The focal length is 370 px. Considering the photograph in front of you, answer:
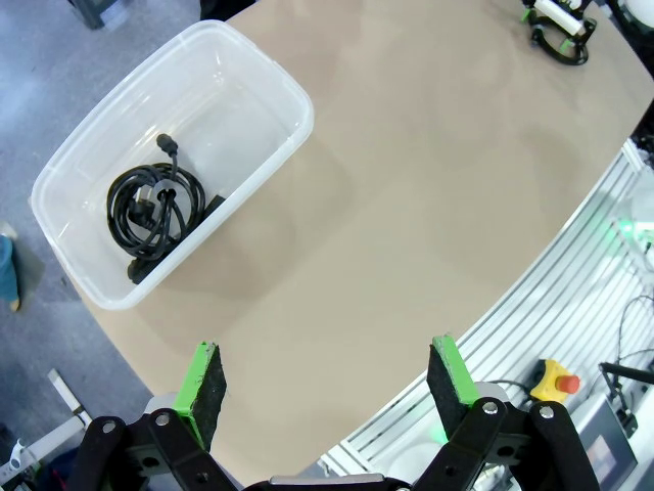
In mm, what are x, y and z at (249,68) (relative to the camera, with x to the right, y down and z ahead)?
(-95, -229, 416)

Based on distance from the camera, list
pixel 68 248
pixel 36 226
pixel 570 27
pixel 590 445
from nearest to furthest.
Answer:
pixel 68 248
pixel 570 27
pixel 590 445
pixel 36 226

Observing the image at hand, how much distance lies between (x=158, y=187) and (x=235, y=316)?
0.20m

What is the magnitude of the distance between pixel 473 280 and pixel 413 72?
32.7 centimetres

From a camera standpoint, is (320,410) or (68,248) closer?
(68,248)

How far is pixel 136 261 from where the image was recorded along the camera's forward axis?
0.42 meters

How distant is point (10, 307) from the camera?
1.23m

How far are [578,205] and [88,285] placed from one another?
72.4 centimetres

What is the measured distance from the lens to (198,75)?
44.9 cm

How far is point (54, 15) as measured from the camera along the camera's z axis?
1346mm

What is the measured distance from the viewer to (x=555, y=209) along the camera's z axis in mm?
521

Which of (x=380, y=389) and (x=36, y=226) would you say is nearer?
(x=380, y=389)

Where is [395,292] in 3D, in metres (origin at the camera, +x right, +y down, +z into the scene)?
(0.095, 0.053, 0.496)

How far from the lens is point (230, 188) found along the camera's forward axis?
0.48 m

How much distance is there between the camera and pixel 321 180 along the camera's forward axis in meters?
0.50

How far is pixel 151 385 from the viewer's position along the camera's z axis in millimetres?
463

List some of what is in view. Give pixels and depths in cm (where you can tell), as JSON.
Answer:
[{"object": "red emergency button", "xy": [561, 384], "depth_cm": 58.4}, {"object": "clear plastic bin", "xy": [297, 97]}]

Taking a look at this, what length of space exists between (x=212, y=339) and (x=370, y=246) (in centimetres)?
24.8
